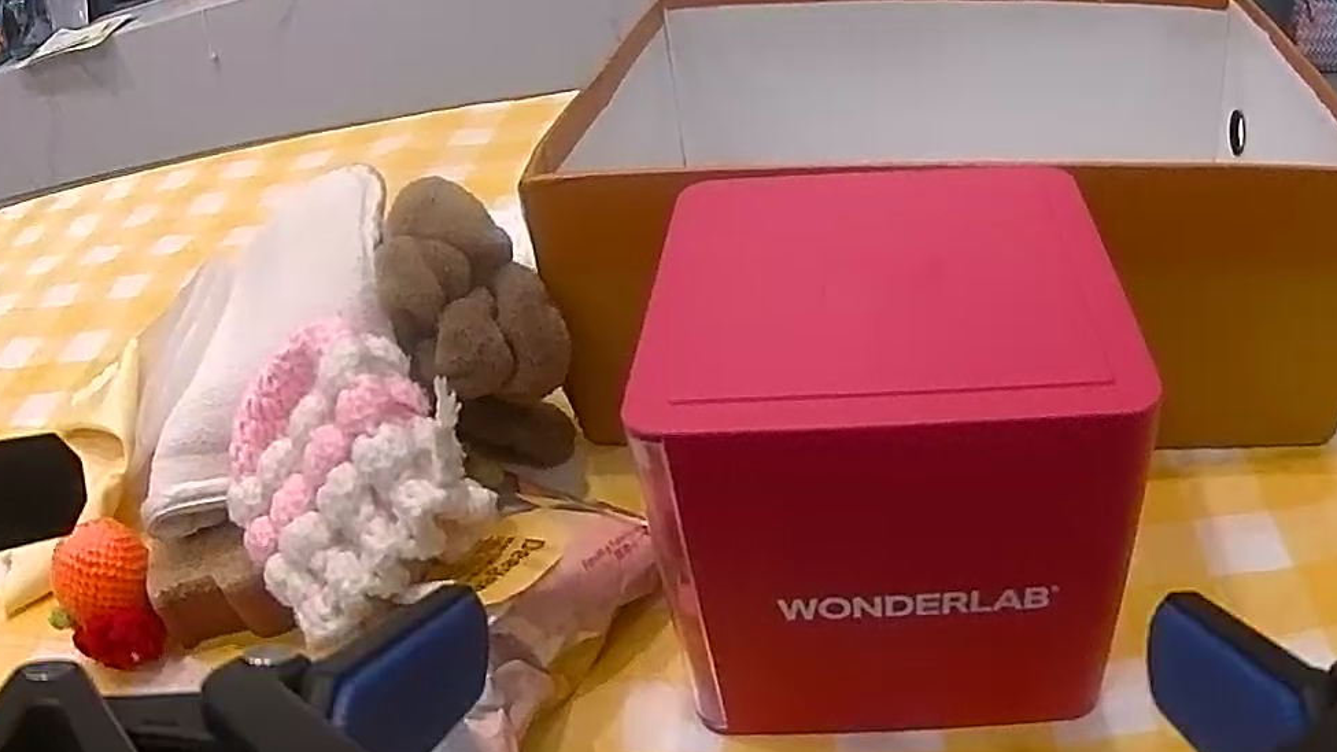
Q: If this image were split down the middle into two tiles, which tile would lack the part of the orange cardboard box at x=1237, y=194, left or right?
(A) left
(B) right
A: (A)
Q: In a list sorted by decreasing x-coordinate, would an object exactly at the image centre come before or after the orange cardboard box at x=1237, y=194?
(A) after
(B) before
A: (A)
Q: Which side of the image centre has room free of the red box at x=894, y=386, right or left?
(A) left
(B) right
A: (A)
